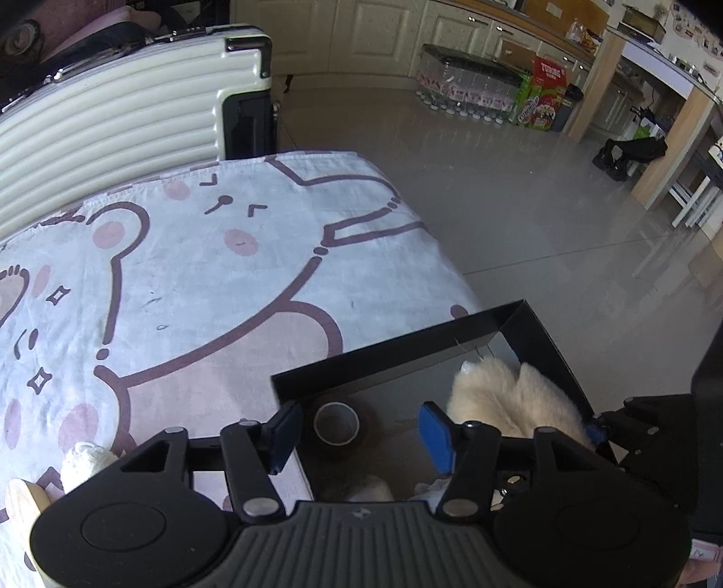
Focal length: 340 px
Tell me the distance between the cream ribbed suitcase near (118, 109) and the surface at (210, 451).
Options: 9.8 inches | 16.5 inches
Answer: 16.5 inches
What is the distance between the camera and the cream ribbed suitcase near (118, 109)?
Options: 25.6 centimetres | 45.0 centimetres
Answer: 25.6 centimetres
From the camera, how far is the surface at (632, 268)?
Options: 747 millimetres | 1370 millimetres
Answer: 747 millimetres
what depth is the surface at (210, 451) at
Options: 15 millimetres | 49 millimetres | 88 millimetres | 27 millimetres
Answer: 88 millimetres
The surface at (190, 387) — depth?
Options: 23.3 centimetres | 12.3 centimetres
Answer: 23.3 centimetres
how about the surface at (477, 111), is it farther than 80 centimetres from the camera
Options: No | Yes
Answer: Yes
